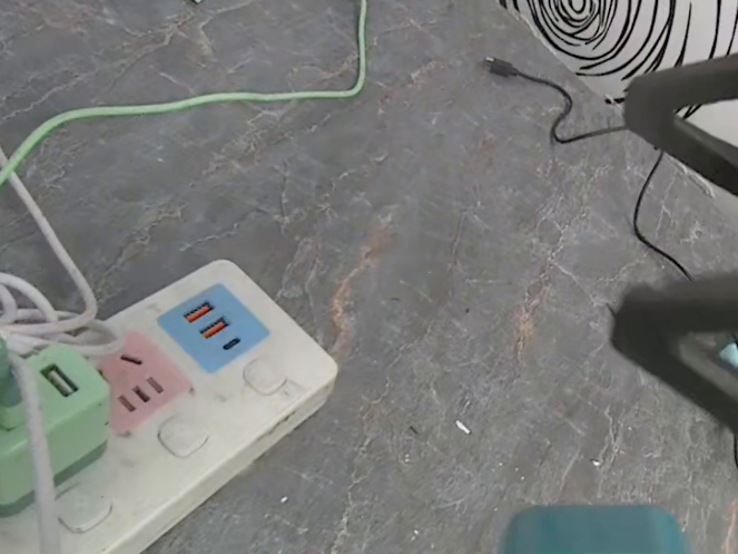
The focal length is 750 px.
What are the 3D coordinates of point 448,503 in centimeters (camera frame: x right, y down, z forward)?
(4.1, 10.7, 37.8)

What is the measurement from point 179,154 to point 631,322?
35.8cm

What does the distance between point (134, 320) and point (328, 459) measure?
0.10 metres

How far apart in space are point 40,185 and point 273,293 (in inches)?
4.58

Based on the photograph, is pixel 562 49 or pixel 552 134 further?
pixel 562 49

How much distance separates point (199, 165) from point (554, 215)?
0.745 feet

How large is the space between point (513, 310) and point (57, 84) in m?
0.27

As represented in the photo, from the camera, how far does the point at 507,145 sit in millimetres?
557

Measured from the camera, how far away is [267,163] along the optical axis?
48.3 centimetres

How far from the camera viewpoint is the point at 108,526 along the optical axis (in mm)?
312

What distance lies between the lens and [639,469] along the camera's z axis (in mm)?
415

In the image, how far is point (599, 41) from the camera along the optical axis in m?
0.68

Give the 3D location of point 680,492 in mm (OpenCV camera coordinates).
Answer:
(185, 121, 411)

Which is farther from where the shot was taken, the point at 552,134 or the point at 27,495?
the point at 552,134

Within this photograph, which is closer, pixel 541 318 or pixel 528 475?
pixel 528 475

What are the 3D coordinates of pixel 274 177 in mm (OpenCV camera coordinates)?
(-48, -53, 478)

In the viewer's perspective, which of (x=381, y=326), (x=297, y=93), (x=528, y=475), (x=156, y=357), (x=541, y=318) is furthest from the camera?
(x=297, y=93)

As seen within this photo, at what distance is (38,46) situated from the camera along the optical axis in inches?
19.28

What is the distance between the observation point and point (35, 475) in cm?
28.9

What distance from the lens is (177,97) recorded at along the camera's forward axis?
49.4 centimetres

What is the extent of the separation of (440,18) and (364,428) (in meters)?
0.36

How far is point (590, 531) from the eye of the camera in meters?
0.10

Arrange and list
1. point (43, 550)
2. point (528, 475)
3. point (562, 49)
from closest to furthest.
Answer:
point (43, 550) < point (528, 475) < point (562, 49)
